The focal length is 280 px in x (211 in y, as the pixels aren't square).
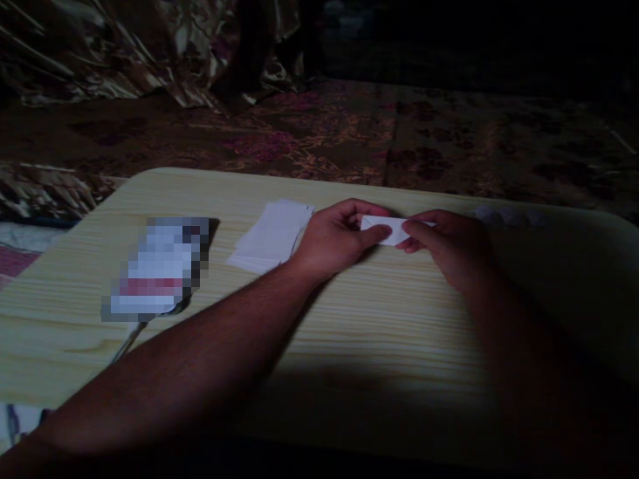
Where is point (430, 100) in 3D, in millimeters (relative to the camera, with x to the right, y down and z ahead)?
(453, -748, 1027)

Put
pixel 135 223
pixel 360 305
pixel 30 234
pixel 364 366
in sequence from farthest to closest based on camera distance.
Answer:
pixel 30 234
pixel 135 223
pixel 360 305
pixel 364 366

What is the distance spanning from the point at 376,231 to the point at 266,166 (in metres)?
0.558

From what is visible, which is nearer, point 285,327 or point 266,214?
point 285,327

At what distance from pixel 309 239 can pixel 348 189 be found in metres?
0.194

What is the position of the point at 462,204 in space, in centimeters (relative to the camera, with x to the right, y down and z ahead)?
(22.2, -7.2, 40.8)

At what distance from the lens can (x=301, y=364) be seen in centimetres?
27.7

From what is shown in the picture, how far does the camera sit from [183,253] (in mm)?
355

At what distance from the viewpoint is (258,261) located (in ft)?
1.147

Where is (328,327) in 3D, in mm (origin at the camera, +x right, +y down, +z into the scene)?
(10, 120, 297)

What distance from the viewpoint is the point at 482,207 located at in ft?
1.310

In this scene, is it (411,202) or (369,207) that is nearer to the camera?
(369,207)

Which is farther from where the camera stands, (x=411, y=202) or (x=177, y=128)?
(x=177, y=128)

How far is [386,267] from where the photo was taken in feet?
1.110

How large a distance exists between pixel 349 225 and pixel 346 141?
2.116ft

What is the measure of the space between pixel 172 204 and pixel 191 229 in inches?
3.64

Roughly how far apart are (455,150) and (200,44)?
2.989ft

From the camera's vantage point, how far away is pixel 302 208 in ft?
1.338

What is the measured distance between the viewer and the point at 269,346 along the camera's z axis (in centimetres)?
26.3

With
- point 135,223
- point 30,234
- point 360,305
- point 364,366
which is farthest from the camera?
point 30,234

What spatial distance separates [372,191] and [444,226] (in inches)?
6.98

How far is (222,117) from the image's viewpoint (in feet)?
3.037

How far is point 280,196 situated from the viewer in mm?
425
